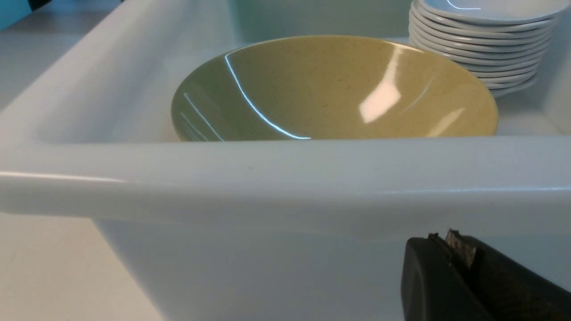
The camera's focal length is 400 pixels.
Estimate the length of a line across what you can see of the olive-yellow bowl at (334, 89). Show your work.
Actual span ≈ 22.3 cm
Edge pixels: (177, 89), (483, 84)
Span in the image = √((483 − 177)² + (89 − 84)²) = 306 px
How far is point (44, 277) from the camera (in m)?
0.27
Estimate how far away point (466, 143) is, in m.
0.14
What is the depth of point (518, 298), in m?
0.09
